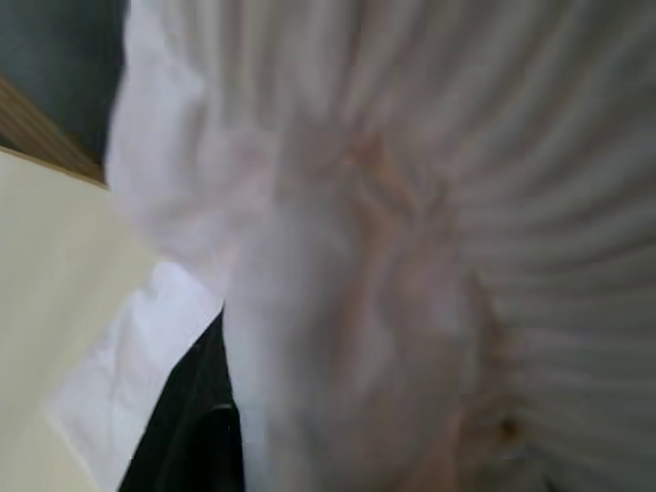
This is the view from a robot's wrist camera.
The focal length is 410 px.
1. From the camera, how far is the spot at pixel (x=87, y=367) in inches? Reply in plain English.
Its depth is about 8.3 inches.
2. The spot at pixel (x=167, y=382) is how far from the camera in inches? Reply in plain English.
Depth: 2.7 inches.
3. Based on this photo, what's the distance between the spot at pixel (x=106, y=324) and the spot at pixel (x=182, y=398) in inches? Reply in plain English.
Best guess: 7.3 inches.
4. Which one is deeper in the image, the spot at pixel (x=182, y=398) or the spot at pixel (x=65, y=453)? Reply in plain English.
The spot at pixel (x=65, y=453), it's more distant.
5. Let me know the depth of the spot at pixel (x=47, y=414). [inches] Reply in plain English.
About 8.1 inches.
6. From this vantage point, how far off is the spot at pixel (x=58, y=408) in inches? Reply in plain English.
Its depth is about 8.1 inches.
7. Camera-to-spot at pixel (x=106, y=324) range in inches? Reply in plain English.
Estimated at 8.6 inches.
